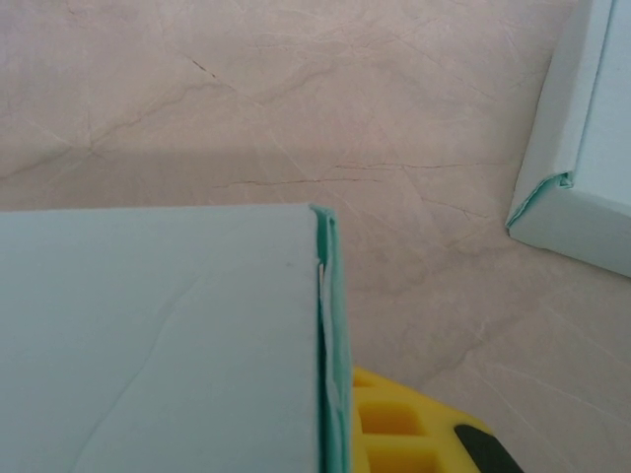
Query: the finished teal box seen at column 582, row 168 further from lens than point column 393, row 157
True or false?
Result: false
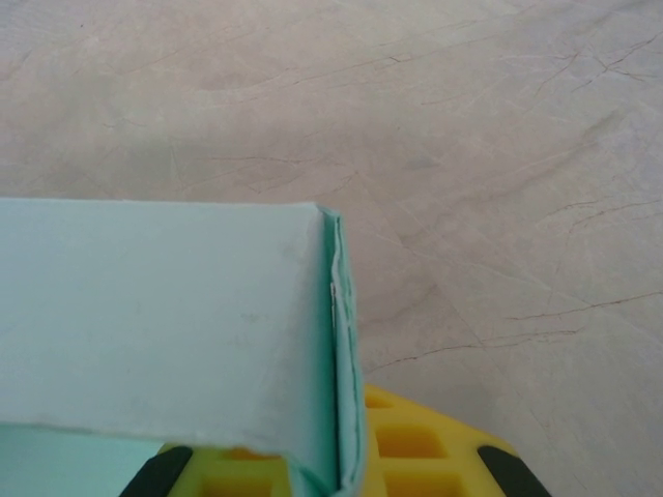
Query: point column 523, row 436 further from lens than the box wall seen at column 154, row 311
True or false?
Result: true
